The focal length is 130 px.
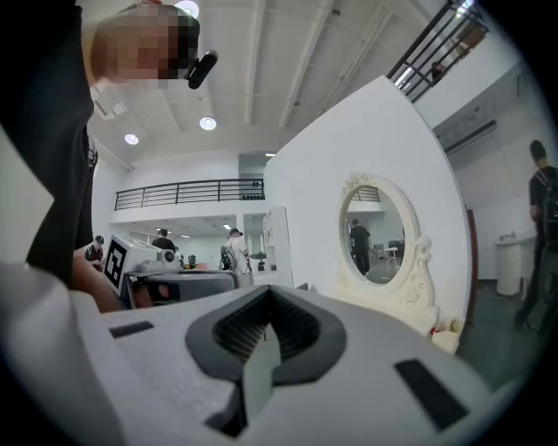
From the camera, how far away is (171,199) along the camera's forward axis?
12.246ft

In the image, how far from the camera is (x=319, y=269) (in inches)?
49.68

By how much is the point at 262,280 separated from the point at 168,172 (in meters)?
4.972

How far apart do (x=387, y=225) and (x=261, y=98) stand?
5.056m

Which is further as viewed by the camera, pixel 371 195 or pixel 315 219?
pixel 315 219

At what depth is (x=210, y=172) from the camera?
4230 mm

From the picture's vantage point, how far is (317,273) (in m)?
1.293

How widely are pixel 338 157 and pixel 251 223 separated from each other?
3.869 meters

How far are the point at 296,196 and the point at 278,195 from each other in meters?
0.948

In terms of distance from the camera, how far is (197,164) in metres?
4.194

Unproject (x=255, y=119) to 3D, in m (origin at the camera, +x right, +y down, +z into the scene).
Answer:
(-0.719, -3.755, 4.127)

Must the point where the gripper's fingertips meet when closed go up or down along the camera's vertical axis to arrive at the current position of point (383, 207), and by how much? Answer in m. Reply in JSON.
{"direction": "up", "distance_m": 0.126}

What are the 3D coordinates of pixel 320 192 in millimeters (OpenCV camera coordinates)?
(429, -281, 1206)

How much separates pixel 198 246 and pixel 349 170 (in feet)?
18.694

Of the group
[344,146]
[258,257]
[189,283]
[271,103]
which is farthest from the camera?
[271,103]

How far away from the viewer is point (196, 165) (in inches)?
164.27

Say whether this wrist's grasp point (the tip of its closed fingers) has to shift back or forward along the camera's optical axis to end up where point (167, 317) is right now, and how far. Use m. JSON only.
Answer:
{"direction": "back", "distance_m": 0.057}

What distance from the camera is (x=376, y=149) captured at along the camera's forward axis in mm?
570

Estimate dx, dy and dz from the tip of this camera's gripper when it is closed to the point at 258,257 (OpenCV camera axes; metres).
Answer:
(-0.397, 0.806, 2.959)

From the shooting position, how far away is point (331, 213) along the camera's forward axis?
105.5cm

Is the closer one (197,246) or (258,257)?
(258,257)

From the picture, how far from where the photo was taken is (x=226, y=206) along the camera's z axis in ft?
13.103

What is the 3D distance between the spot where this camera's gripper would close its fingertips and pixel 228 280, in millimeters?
53

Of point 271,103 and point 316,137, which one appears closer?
point 316,137

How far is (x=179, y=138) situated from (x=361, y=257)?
248.28 inches

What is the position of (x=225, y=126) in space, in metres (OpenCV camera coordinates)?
(-1.849, -3.511, 4.090)

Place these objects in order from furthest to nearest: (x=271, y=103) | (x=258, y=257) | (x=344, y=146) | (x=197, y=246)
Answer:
1. (x=197, y=246)
2. (x=271, y=103)
3. (x=258, y=257)
4. (x=344, y=146)
